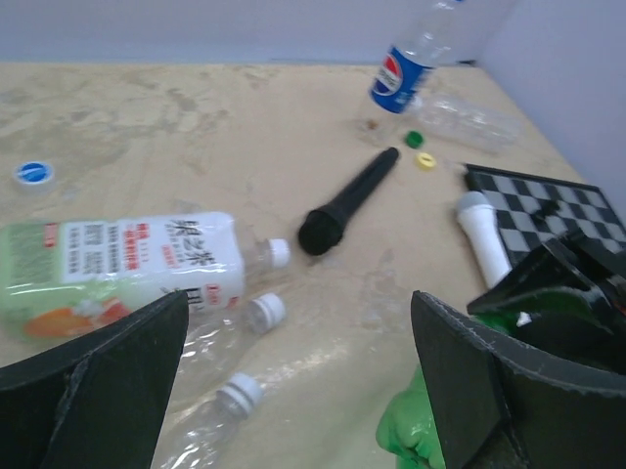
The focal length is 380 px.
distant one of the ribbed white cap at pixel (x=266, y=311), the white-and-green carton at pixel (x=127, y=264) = the ribbed white cap
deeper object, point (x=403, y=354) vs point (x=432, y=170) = point (x=432, y=170)
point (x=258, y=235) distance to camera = 42.7 centimeters
